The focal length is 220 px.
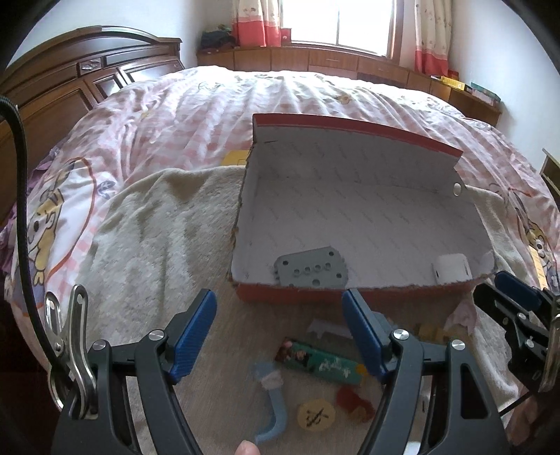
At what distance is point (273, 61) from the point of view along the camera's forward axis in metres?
1.662

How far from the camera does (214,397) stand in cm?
13.7

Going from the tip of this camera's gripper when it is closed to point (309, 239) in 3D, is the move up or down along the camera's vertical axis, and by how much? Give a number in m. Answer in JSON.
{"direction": "up", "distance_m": 0.031}

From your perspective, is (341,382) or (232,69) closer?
(341,382)

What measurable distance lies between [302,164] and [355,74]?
2.288m

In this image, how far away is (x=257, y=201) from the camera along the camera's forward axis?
249 mm

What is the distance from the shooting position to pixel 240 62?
1.663 metres

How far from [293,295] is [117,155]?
1.543 ft

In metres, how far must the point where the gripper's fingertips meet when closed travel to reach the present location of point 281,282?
0.059

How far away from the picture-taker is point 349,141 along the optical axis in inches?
8.67

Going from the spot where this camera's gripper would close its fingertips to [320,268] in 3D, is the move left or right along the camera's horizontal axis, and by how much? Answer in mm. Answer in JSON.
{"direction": "right", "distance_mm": 38}

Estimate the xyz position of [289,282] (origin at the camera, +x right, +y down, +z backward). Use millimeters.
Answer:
(8, 42, -189)

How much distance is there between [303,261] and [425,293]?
118 millimetres

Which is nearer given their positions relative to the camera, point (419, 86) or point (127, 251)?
point (127, 251)

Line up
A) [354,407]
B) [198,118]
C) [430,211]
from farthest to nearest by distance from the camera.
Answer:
[198,118] → [430,211] → [354,407]

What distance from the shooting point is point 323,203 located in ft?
0.814

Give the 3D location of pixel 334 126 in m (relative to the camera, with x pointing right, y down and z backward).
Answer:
(0.058, -0.118, -0.206)

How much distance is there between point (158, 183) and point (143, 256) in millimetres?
112

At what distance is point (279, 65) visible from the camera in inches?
66.91

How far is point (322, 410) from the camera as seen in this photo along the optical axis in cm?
12.4

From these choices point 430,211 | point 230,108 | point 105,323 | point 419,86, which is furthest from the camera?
point 419,86

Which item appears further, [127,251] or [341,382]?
[127,251]

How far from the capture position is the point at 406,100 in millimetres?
831

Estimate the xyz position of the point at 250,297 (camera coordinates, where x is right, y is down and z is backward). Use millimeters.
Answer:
(-25, 52, -173)

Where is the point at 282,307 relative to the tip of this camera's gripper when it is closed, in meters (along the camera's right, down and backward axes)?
(0.002, 0.029, -0.053)

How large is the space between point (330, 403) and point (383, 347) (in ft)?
0.387

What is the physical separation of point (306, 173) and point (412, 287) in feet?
0.613
